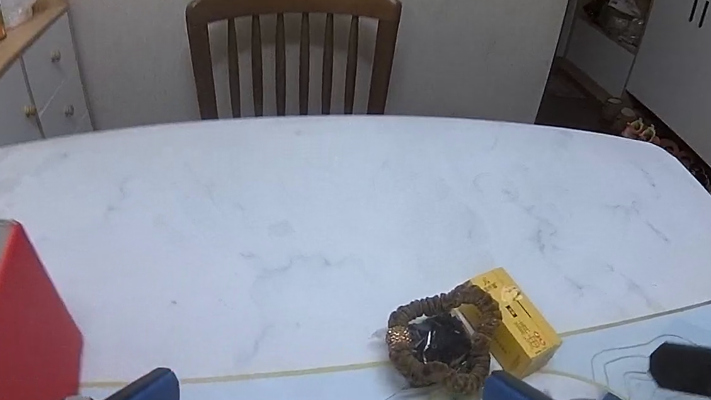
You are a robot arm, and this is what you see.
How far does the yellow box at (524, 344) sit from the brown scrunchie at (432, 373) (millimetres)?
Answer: 66
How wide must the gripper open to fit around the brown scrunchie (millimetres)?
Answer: 61
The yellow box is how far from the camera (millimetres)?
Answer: 268
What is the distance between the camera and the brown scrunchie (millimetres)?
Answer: 249
